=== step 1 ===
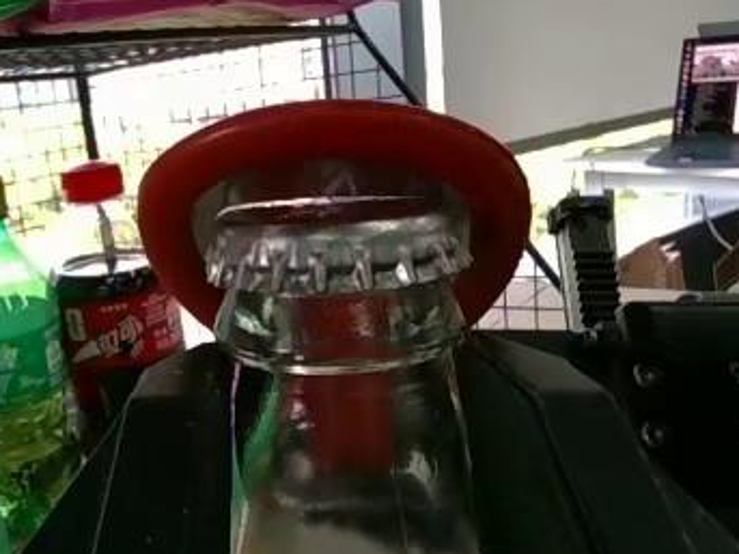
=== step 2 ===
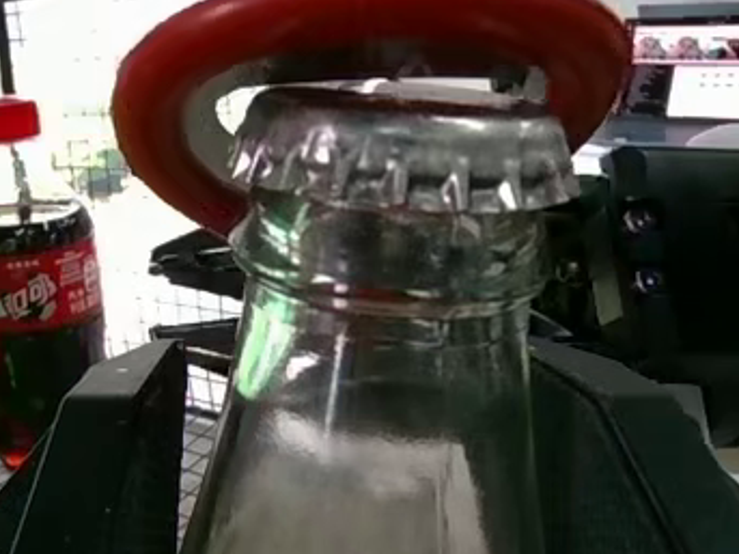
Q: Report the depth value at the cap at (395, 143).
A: approx. 72 mm
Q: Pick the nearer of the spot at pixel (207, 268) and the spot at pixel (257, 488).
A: the spot at pixel (257, 488)
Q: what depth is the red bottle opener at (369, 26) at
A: approx. 71 mm
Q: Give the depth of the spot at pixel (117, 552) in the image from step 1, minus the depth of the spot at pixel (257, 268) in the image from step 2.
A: -20 mm
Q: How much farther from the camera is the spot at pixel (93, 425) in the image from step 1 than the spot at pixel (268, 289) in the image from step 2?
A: 319 mm
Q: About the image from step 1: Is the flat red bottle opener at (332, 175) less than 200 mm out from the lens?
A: yes
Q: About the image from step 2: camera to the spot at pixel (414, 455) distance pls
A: approx. 81 mm
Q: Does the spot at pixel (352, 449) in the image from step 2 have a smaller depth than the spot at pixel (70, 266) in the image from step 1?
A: yes
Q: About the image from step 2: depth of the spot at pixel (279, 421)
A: approx. 83 mm
